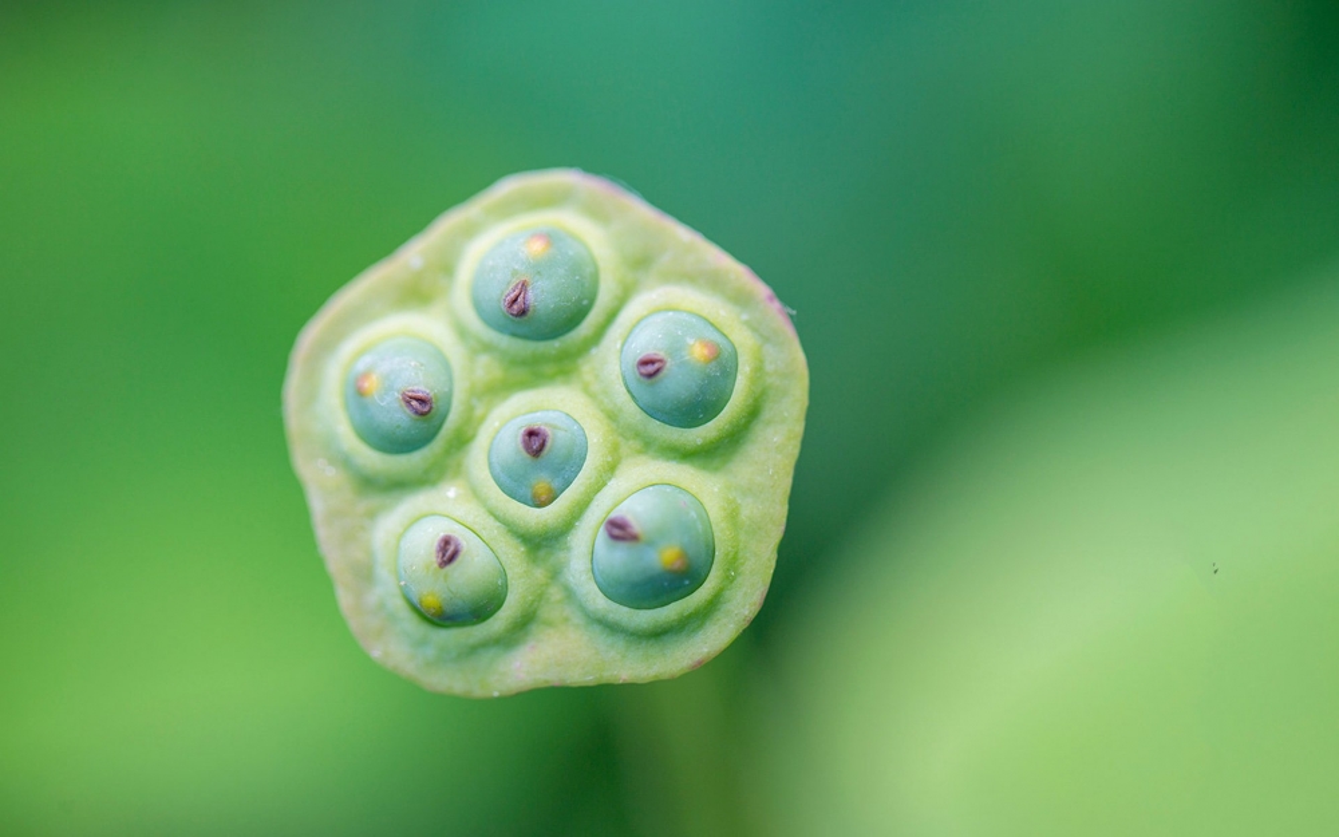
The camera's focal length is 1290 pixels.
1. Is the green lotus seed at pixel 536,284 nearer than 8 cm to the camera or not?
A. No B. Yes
A
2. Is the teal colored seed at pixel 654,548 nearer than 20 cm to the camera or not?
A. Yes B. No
A
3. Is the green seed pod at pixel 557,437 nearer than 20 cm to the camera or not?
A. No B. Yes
B
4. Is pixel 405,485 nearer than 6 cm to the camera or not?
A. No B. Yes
A
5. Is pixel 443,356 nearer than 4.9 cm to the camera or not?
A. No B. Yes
A
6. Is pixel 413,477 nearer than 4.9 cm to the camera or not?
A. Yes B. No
B
